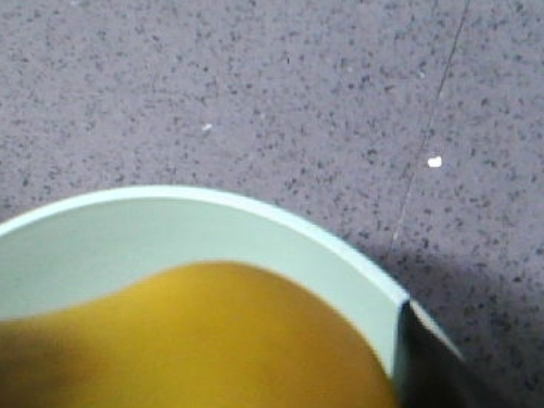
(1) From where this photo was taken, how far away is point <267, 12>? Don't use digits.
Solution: Thirty-four centimetres
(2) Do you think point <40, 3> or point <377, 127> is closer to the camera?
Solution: Point <377, 127>
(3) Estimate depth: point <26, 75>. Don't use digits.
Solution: Thirty-eight centimetres
